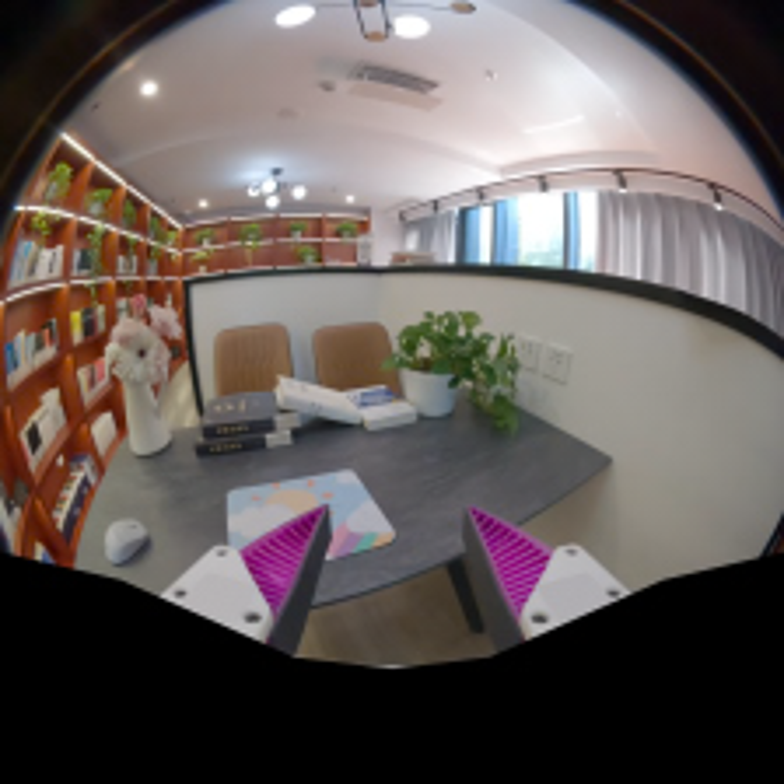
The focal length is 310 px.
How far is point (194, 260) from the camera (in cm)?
368.2
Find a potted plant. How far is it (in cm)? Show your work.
Pixel: (449, 362)
Opposite edges: (392, 353), (516, 376)
Size in the image = √((516 − 392)² + (376 − 353)²) = 126 px
True size ≈ 32.2 cm
Distance from the camera = focal length × true size ÷ size in the image = 310 × 32.2 ÷ 126 = 79.2 cm
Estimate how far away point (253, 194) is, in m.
2.303
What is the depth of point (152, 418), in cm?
55.9
